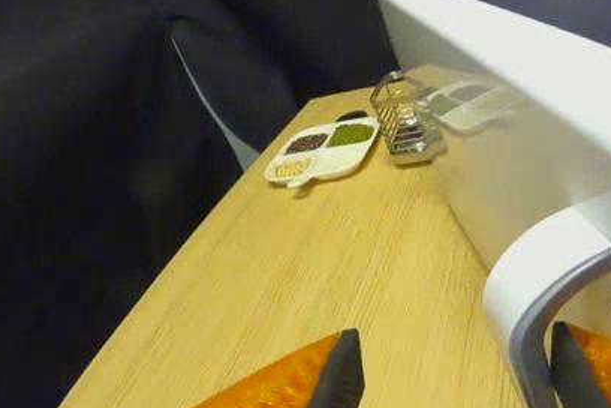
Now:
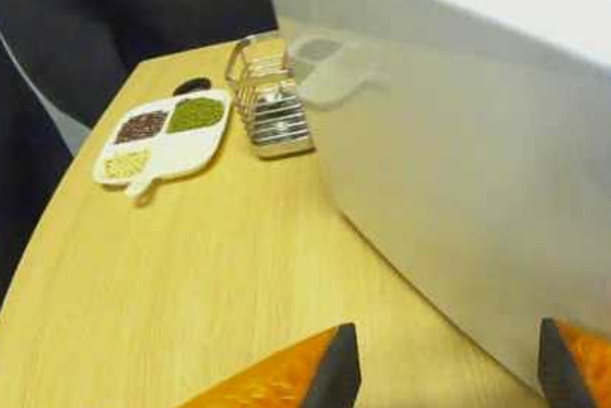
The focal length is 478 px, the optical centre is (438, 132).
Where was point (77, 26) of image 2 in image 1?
[255, 67]
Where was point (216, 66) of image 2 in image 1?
[368, 100]
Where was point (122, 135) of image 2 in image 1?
[290, 149]
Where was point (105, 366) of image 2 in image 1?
[238, 302]
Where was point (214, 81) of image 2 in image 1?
[369, 112]
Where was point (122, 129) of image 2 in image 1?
[290, 145]
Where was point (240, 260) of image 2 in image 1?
[364, 235]
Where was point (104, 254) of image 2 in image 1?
[260, 230]
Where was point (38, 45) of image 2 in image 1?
[220, 81]
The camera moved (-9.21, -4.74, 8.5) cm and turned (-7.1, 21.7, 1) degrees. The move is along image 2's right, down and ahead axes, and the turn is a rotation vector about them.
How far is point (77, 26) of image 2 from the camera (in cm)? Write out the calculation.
In image 1: (255, 67)
Lens distortion: too large to triangulate
Depth ≈ 72.0 cm
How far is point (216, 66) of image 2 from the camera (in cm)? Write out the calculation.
In image 1: (368, 100)
Lens distortion: too large to triangulate
Depth ≈ 63.0 cm
